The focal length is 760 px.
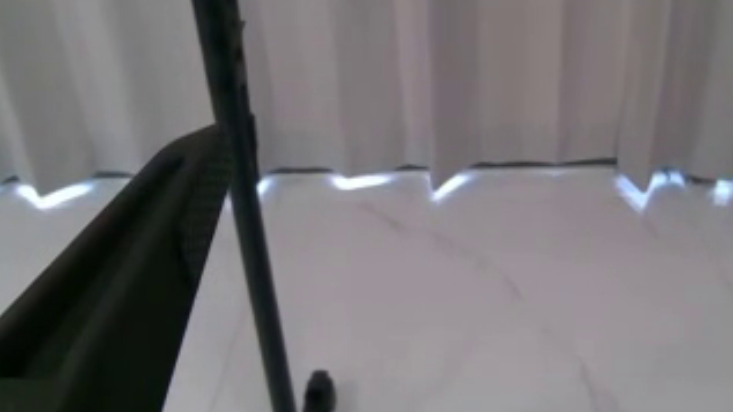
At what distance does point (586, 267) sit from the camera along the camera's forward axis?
1260 millimetres

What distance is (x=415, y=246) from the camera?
134.1 cm

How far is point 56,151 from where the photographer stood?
59.84 inches

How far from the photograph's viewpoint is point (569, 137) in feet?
4.812

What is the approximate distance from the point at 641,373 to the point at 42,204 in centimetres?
112.5

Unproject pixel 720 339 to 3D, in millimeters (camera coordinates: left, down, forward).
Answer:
(-540, 204, 1100)

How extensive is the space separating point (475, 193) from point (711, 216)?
451mm

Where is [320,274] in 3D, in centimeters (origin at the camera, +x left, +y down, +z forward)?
(7.1, 11.4, 129.7)

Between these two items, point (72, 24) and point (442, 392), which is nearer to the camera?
point (442, 392)

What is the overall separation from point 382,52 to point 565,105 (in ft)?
1.207

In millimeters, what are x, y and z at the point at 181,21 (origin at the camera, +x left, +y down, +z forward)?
(318, -323, 1356)

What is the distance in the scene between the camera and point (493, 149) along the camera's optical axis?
4.912ft

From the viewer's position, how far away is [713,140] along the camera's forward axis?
4.625ft

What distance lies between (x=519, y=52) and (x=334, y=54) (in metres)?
0.338

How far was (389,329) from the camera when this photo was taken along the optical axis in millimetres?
1171

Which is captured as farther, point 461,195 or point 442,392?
point 461,195

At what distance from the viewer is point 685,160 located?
1450 millimetres

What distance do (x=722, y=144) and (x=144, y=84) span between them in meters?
1.116

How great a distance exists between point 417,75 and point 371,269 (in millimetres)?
364

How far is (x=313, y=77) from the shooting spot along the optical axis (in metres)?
1.398

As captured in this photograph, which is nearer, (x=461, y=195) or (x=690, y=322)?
(x=690, y=322)
